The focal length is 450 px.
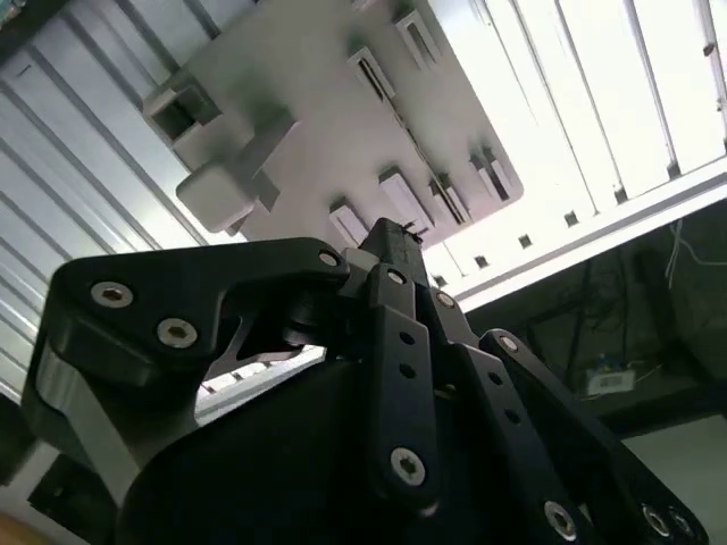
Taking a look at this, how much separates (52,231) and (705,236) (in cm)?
147.3

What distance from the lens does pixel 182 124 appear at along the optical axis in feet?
1.010

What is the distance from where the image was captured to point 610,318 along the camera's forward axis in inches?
54.06

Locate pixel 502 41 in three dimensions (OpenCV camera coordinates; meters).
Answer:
(0.094, -0.152, 0.297)

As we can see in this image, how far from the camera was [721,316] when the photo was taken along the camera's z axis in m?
1.347

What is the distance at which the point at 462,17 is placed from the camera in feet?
0.953

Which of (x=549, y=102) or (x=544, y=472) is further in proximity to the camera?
(x=549, y=102)

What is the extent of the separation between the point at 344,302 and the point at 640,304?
1.496 meters

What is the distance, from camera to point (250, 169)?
22.5cm

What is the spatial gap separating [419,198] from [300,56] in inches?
5.18

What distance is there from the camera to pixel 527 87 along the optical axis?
312 mm

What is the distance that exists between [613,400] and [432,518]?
171.1 centimetres

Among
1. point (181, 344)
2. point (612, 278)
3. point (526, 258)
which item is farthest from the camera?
point (612, 278)

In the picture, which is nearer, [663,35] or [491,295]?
[663,35]

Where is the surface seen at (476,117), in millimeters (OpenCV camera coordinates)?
(81, -108, 316)

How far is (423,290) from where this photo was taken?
5.09 inches

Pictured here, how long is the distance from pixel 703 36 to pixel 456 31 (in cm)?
16.1

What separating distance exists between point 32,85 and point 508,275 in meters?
0.399

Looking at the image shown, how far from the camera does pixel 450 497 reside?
0.226 ft

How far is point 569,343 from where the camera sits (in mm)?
1419

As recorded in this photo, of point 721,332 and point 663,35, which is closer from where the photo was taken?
point 663,35

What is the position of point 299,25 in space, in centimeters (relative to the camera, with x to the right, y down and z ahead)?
(-4.1, -16.0, 29.1)

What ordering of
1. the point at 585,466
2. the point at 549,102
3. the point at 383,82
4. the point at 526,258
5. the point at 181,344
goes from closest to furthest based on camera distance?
the point at 181,344, the point at 585,466, the point at 383,82, the point at 549,102, the point at 526,258
